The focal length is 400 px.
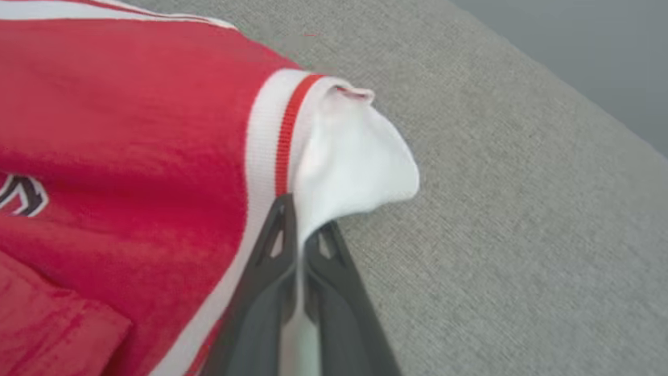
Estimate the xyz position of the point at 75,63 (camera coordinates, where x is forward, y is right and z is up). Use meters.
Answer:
(0.134, -0.096, 0.046)

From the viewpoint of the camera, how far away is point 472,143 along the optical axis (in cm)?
21.8

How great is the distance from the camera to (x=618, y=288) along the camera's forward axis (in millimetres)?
210

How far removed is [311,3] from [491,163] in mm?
133

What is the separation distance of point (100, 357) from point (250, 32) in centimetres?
16.3

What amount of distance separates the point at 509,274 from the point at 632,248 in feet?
0.264

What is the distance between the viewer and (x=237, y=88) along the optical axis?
0.127 metres

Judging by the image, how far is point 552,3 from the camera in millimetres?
424

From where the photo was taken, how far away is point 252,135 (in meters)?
0.120

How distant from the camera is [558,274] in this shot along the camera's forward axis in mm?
202

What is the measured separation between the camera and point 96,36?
0.458 feet

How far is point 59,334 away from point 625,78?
52.4 cm

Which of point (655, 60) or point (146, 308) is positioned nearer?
point (146, 308)

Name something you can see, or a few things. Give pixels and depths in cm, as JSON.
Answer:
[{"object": "garment", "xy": [13, 124], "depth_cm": 12.5}]

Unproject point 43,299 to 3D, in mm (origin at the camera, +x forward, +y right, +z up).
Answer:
(113, -90, -35)

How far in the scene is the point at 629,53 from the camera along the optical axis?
41.4 cm

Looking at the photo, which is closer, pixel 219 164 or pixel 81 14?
pixel 219 164

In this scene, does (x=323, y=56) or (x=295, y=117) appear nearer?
(x=295, y=117)
